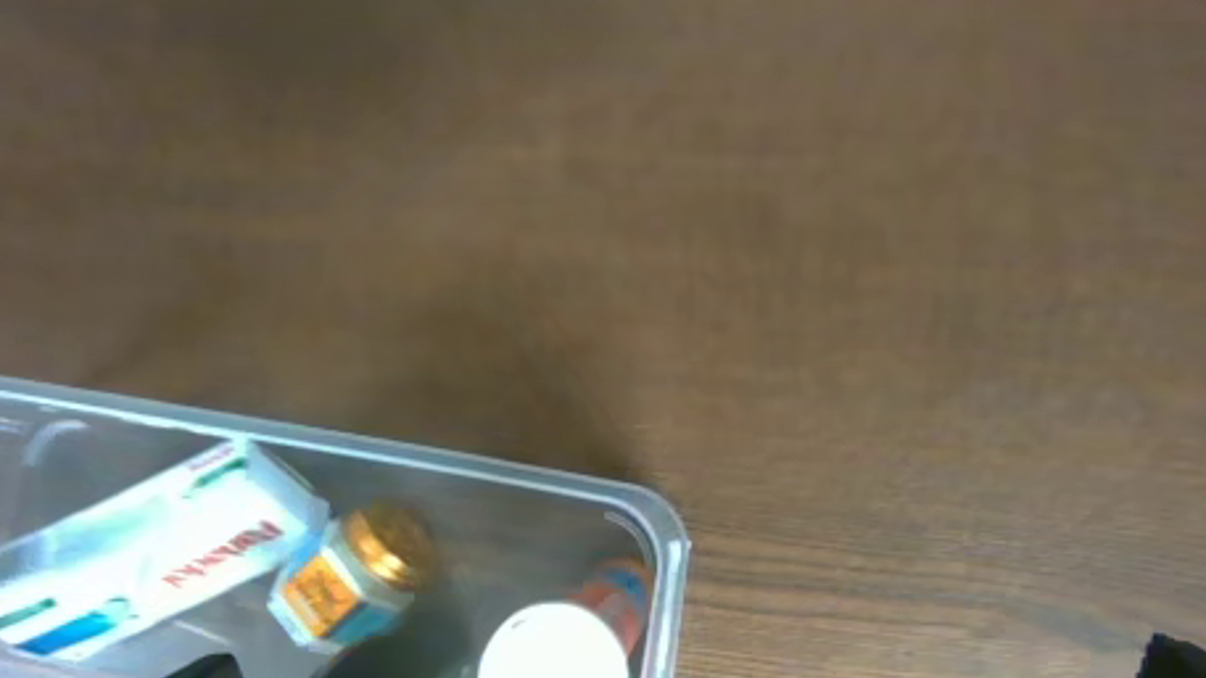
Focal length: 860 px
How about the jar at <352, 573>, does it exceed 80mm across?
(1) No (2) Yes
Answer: 1
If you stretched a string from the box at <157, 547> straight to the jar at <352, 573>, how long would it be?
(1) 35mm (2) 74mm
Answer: 2
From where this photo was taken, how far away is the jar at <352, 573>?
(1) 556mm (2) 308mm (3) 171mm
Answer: 2
